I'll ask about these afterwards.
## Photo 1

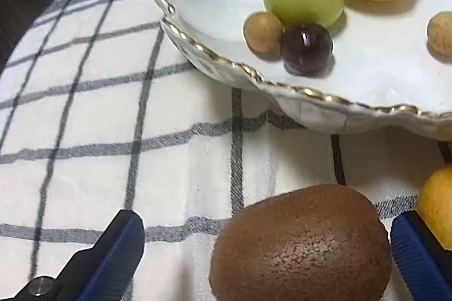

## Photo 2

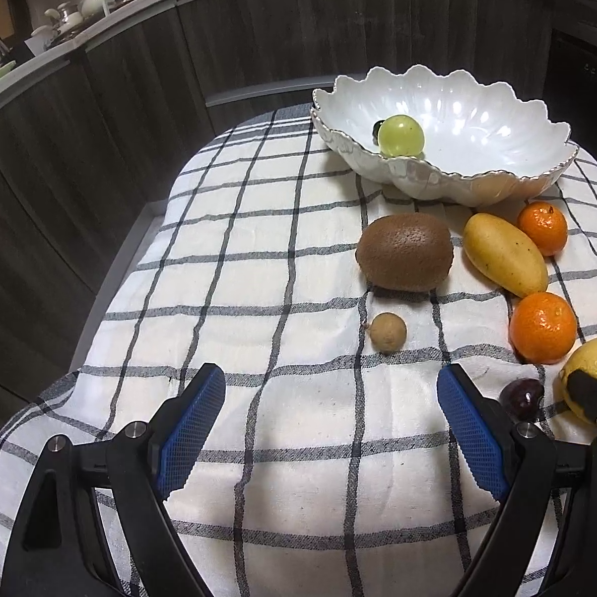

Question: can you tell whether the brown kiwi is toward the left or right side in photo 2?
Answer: right

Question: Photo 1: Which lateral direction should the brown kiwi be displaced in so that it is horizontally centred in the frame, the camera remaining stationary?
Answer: left

